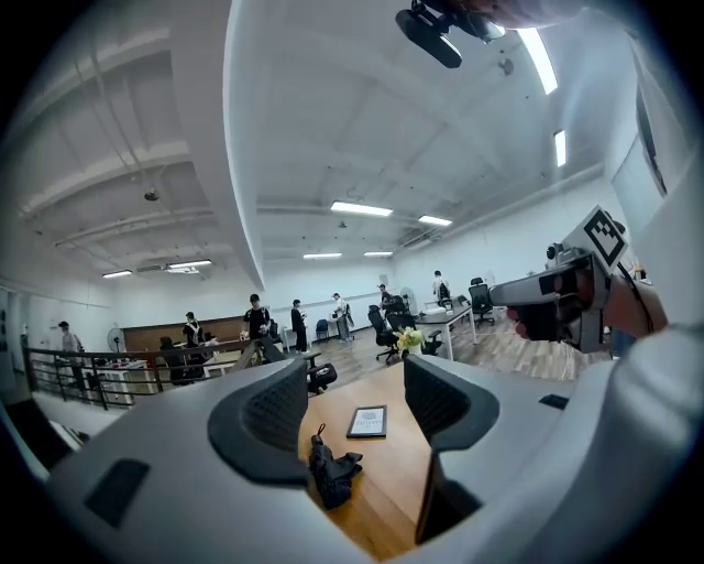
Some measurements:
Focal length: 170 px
<question>For this image, determine the depth of point <348, 167>. Answer in feet.</question>
<answer>Roughly 8.9 feet.</answer>
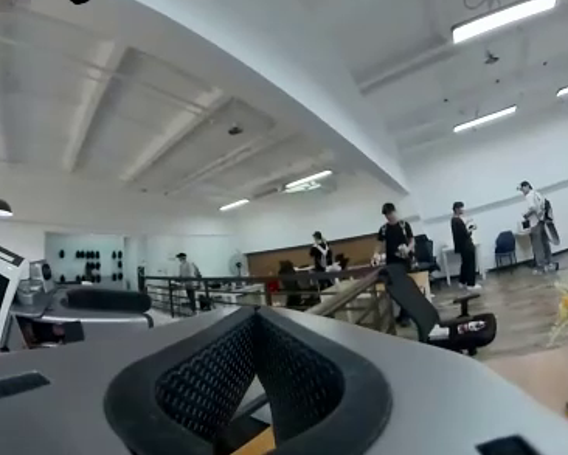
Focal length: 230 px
<question>For this image, determine the depth of point <197, 224>. Answer in feet.</question>
<answer>Roughly 19.8 feet.</answer>
